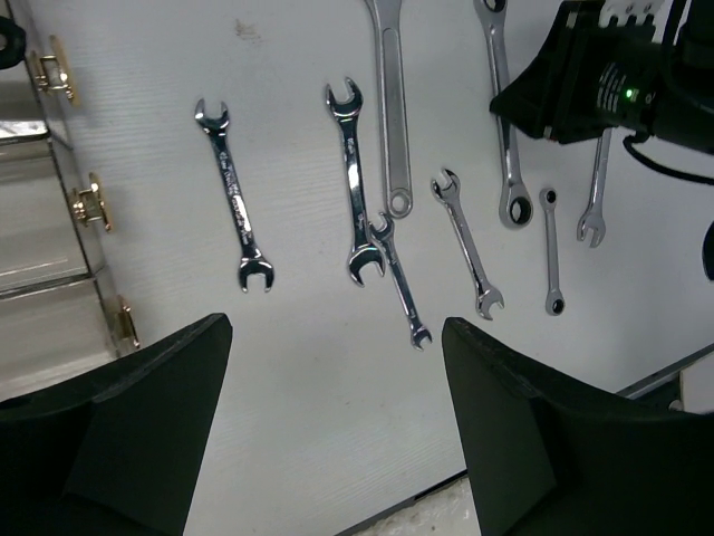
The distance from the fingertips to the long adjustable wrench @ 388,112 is twenty-seven centimetres.
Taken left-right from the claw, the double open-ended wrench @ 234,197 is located nine centimetres to the left.
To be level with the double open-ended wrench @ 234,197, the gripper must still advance eighteen centimetres.
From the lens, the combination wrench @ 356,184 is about thirty-seven centimetres away.
